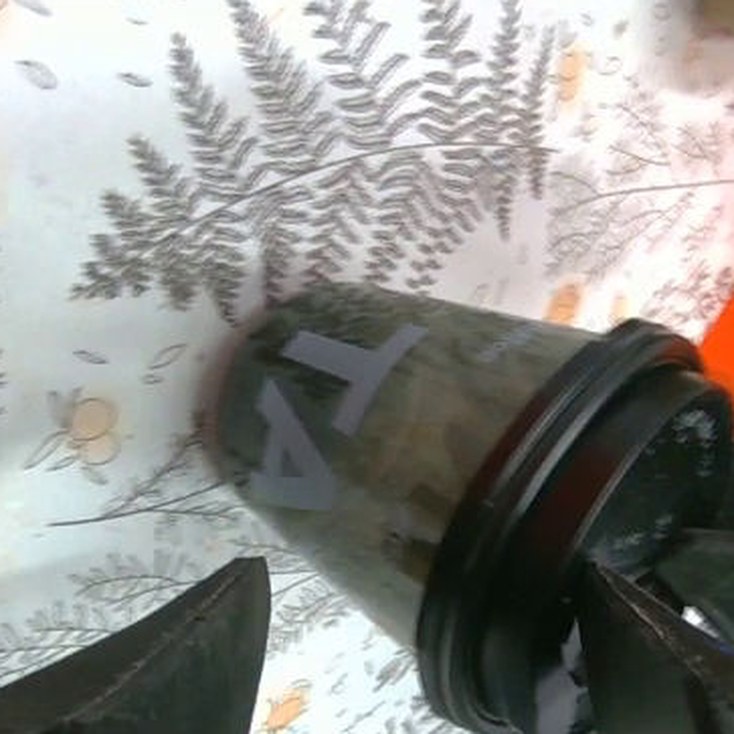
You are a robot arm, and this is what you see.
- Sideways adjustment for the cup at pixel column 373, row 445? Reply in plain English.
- Maybe 0.4 inches left.
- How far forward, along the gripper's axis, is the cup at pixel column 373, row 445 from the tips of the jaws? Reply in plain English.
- About 1.0 inches along the axis.
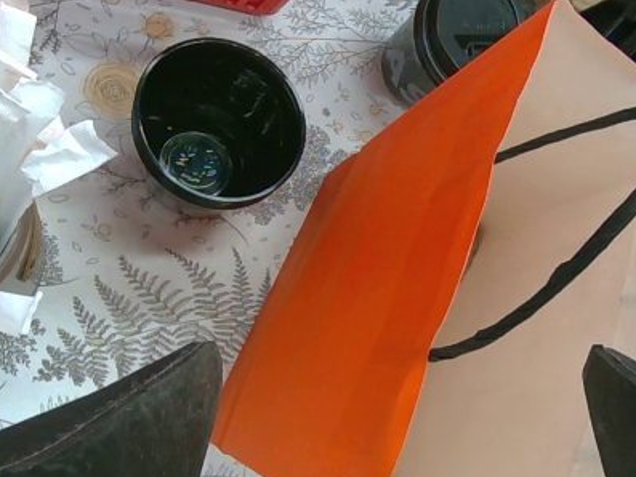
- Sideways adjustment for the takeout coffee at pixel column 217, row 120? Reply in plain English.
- Maybe 4.8 inches left.
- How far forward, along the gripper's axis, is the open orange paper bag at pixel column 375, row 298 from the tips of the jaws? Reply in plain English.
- About 3.1 inches along the axis.
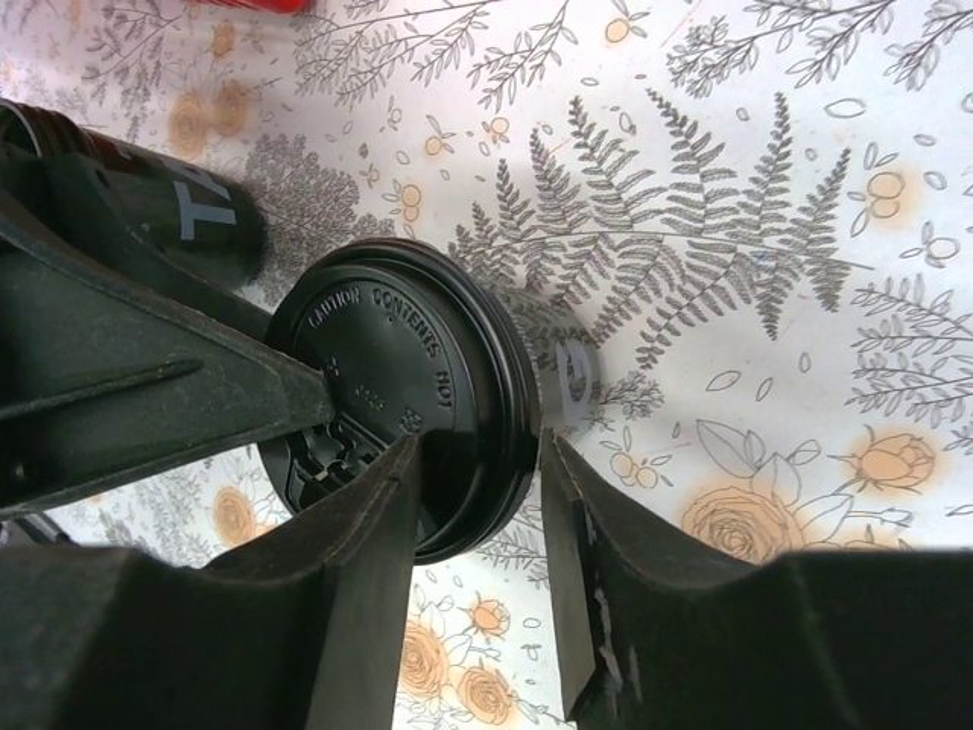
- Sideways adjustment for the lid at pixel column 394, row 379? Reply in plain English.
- Maybe 0.9 inches left.
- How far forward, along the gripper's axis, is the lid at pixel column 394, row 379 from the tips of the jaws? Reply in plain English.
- About 0.7 inches along the axis.
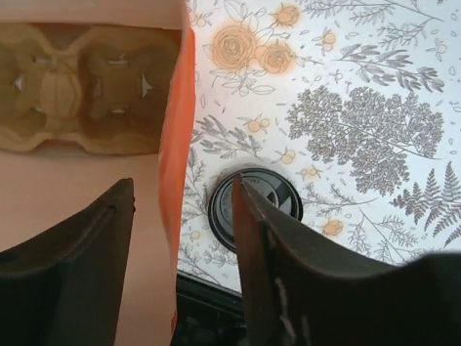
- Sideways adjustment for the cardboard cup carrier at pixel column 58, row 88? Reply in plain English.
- Maybe 3.9 inches left.
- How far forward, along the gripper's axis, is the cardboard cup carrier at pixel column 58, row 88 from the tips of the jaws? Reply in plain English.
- About 5.4 inches along the axis.
